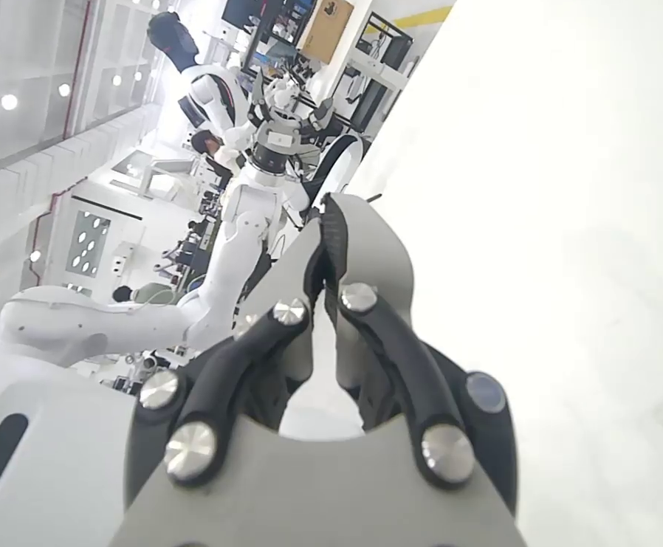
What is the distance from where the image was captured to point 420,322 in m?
0.425

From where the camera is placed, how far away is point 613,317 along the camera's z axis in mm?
225

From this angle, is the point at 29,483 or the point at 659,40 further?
the point at 29,483

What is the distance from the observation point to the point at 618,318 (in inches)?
8.76

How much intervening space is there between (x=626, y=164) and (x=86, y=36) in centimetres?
579.2

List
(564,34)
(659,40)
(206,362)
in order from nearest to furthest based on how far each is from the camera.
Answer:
(206,362) < (659,40) < (564,34)

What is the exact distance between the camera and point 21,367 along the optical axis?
44.1 cm

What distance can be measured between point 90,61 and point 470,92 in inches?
221.13

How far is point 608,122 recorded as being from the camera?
24.4 centimetres

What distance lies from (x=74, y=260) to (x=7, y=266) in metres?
0.728

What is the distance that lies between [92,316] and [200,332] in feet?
0.579

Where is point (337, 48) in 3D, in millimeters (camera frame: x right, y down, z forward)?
(33, -1241, 1610)

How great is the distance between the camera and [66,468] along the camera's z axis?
0.383 m

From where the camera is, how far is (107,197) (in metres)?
5.066

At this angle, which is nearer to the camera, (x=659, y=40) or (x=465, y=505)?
(x=465, y=505)

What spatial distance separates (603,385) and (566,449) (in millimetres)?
51

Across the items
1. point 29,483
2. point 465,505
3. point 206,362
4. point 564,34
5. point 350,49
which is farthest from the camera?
point 350,49

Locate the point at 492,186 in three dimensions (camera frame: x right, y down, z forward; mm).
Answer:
(183, -101, 351)

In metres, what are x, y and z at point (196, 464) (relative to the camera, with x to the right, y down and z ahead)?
(-0.022, 0.030, 0.062)

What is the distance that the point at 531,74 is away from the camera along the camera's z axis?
323mm

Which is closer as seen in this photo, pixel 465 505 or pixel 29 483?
pixel 465 505

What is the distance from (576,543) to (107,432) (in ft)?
1.463

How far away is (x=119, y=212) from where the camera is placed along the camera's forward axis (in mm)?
5166
